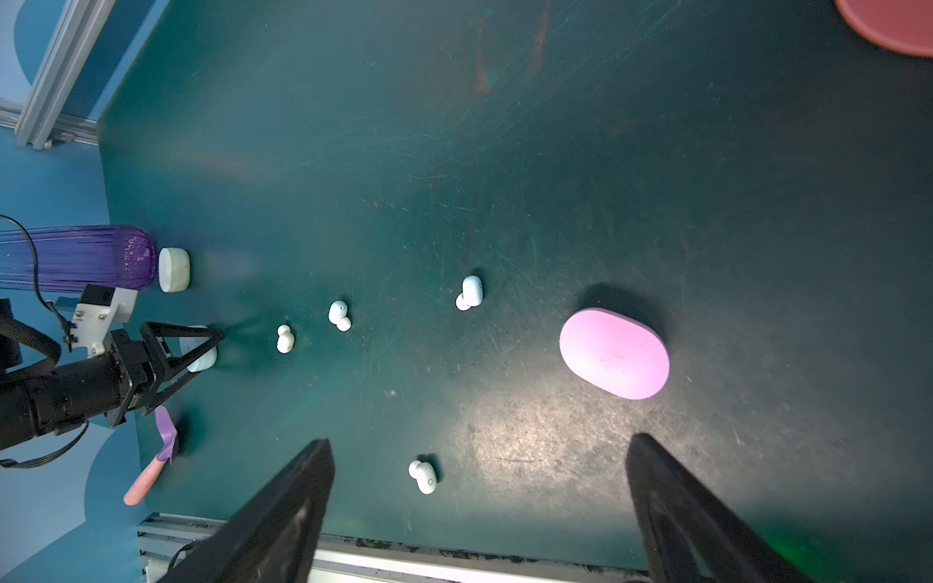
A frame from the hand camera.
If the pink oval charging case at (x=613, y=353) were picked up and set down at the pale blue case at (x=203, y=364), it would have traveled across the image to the left.
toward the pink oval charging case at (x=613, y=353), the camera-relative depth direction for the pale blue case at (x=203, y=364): closer
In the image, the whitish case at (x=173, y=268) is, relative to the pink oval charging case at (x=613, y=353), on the left.
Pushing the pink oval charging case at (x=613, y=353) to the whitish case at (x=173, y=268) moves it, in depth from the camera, farther
